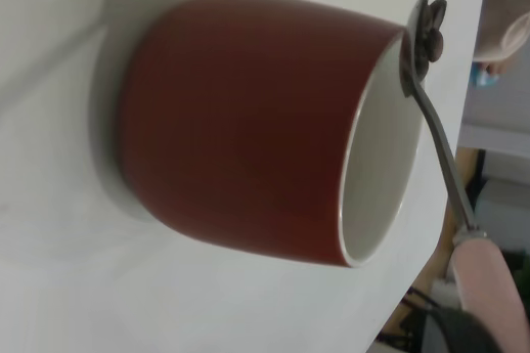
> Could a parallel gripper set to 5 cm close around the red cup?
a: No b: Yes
a
